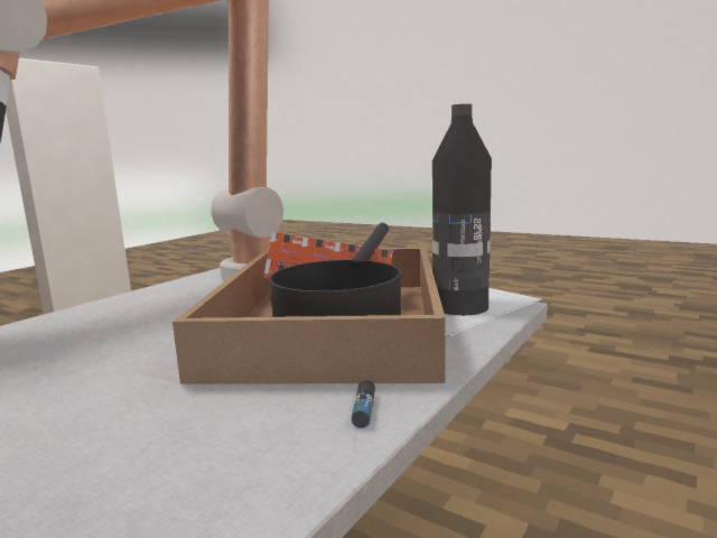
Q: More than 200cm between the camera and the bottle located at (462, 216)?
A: No.
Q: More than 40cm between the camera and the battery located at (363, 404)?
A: Yes.
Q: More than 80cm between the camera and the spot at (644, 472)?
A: Yes.
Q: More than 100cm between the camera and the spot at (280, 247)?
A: No.
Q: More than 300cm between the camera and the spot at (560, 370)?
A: No.
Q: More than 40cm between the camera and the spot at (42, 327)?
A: Yes.
